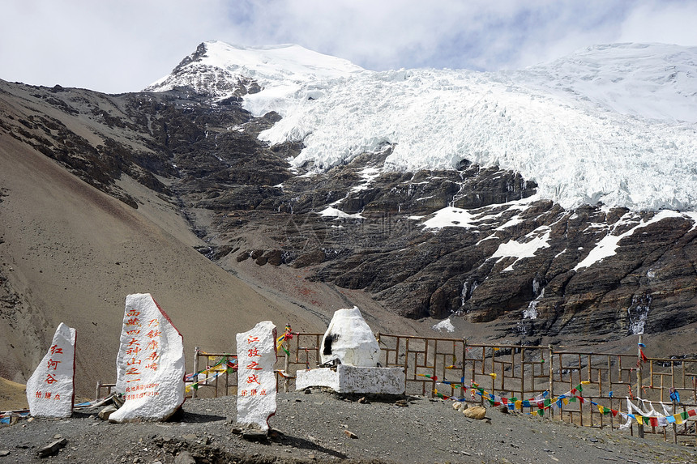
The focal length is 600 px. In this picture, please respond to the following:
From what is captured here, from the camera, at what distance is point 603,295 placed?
1975 inches

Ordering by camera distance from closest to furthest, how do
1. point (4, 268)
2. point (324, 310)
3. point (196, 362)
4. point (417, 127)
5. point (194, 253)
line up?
point (196, 362)
point (4, 268)
point (194, 253)
point (324, 310)
point (417, 127)

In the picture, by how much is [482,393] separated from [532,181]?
2107 inches

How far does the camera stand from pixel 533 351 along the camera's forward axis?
154ft

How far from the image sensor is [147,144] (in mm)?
78625

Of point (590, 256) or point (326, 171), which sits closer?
point (590, 256)

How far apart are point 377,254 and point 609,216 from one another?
2286 cm

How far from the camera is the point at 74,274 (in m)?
30.1

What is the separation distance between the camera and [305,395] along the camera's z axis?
39.7ft

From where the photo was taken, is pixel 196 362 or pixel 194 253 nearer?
pixel 196 362

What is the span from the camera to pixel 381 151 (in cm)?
7738

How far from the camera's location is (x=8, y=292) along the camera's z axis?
26531 millimetres

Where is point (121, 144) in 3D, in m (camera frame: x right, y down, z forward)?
(-27.21, -10.48, 71.25)

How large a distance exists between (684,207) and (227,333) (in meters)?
45.9

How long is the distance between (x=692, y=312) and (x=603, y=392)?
53.9 feet

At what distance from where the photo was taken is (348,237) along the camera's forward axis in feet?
211

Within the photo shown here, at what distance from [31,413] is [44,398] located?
1.02 feet

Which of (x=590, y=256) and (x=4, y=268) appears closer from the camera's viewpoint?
(x=4, y=268)

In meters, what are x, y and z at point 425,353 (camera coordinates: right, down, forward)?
(2.26, 3.55, 17.38)

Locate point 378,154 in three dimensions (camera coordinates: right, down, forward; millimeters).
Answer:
(3827, -10065, 77000)

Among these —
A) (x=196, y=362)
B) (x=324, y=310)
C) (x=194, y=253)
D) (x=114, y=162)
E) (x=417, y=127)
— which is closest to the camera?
(x=196, y=362)

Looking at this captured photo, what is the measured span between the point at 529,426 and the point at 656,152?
58.9m

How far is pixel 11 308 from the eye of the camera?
25875mm
